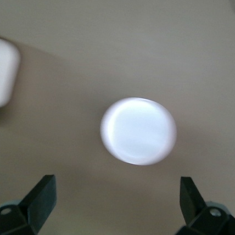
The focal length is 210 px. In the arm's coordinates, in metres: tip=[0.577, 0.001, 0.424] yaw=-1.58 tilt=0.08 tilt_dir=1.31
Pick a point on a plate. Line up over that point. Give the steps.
Plate: at (138, 131)
Spot straight below the gripper: (141, 111)
Offset right in the picture ≈ -0.008 m
Offset up in the picture ≈ -0.056 m
Picture right, in the arm's axes = (cos(yaw), sin(yaw)) = (cos(-1.58), sin(-1.58)) = (-0.009, -1.000)
Picture up, in the arm's axes = (-sin(yaw), cos(yaw)) = (1.000, -0.009)
Move = offset right × picture right + offset up × picture up = -0.008 × (-0.009, -1.000) + (-0.056) × (1.000, -0.009) = (-0.056, 0.009) m
Goal = tip + move = (0.577, 0.001) + (-0.056, 0.009) = (0.521, 0.010) m
Length of the move = √((-0.056)² + 0.009²) = 0.057 m
Lined up before moving (within 0.02 m)? 0.057 ≥ 0.02, so no
